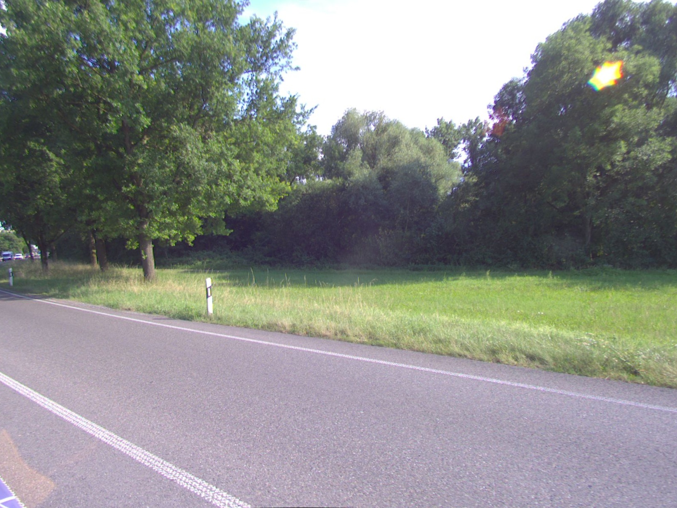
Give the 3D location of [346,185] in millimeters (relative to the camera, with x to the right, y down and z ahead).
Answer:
(576, -5457, 34799)

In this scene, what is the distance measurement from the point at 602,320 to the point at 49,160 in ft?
83.2

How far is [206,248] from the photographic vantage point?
180ft

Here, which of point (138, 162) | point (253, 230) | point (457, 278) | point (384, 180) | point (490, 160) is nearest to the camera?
point (138, 162)

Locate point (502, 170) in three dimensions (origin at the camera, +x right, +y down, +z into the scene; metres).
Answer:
(12.08, -6.04, 32.38)

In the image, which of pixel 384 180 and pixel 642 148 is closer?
pixel 642 148

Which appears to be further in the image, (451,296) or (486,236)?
(486,236)

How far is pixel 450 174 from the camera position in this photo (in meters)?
66.4

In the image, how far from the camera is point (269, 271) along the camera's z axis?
1354 inches

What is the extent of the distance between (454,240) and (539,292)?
46.3 feet

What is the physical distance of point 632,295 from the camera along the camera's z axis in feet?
56.3

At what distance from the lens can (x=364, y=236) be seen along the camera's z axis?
36670mm

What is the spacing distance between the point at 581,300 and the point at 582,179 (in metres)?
14.9

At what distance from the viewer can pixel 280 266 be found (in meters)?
37.4

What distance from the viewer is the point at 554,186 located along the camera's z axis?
2861 centimetres

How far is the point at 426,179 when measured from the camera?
35403 millimetres

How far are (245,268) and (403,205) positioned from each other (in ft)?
52.0

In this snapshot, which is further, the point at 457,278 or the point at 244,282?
the point at 244,282

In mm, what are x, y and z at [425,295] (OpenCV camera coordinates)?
(3840, 1788, 19184)

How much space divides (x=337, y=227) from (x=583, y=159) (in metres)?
18.5

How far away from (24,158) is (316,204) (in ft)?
76.1

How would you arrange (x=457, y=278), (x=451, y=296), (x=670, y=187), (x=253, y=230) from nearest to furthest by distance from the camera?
(x=451, y=296) < (x=457, y=278) < (x=670, y=187) < (x=253, y=230)

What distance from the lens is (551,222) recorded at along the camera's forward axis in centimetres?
3083
